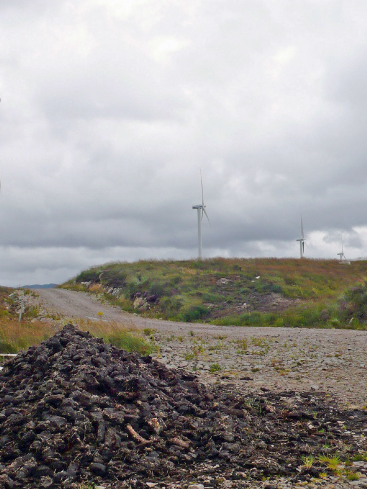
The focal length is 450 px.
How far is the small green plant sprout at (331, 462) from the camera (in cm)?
583.6
